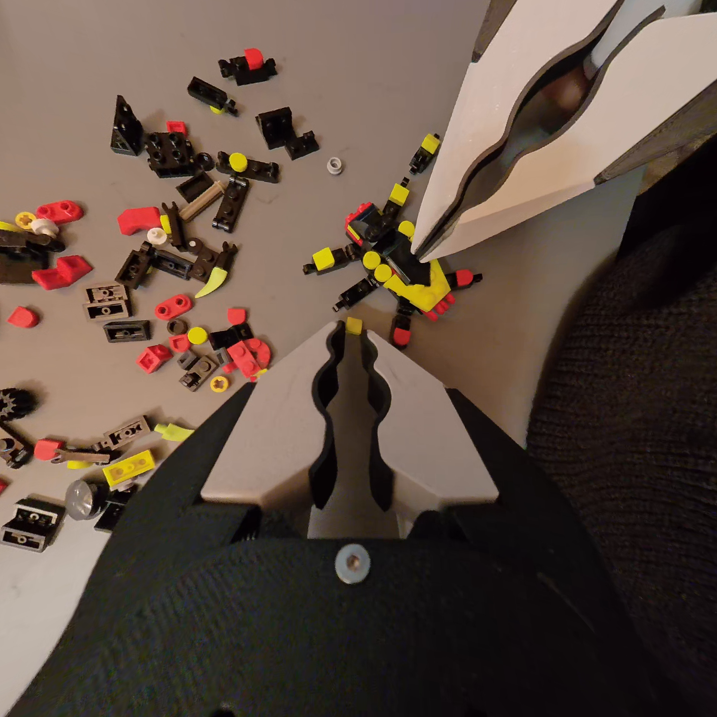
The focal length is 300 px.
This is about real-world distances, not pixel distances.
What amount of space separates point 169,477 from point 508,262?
0.622ft

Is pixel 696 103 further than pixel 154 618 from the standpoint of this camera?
Yes

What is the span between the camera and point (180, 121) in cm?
14.4

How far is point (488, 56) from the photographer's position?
0.099 m

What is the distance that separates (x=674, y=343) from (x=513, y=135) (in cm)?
14.6

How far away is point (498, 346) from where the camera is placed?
0.172 metres

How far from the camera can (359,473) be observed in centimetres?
15.1

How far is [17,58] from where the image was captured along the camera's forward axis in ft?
0.444

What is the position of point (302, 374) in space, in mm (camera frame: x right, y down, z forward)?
(-19, 5, 100)

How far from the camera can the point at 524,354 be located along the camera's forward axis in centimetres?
17.5

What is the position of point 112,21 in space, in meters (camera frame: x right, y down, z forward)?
(-0.118, -0.162, 0.144)

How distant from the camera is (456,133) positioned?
110mm

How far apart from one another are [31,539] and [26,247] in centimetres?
11.8

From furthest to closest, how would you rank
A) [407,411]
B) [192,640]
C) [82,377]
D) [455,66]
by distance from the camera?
1. [455,66]
2. [82,377]
3. [407,411]
4. [192,640]

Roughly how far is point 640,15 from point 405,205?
3.86 inches

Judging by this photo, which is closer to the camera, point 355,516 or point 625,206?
point 355,516

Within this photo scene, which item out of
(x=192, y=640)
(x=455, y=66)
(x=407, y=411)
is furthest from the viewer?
(x=455, y=66)

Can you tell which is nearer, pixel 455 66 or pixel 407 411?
pixel 407 411

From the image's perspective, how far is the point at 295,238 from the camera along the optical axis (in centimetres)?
15.4

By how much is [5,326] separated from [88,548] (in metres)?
0.100

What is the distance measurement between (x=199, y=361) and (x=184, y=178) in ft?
0.294

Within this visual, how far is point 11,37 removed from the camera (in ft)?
0.444

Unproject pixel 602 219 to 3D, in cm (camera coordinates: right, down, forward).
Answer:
(15.6, -8.9, 19.2)
